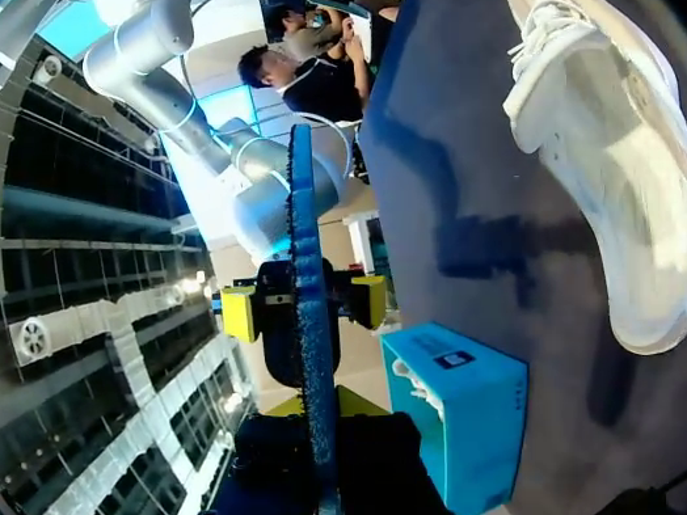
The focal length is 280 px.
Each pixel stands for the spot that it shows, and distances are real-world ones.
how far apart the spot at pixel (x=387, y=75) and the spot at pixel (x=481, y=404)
Approx. 67.5 cm

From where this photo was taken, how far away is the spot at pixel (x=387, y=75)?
Approx. 55.0 cm

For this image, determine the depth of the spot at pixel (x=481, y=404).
Approx. 28.7 cm

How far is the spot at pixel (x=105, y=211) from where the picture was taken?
Approx. 353.0 cm

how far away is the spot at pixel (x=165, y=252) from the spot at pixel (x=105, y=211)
Approx. 208.1 cm

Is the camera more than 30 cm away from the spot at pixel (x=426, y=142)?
Yes

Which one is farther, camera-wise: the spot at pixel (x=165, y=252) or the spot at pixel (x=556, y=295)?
The spot at pixel (x=165, y=252)

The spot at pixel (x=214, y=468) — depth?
Approx. 448.9 cm

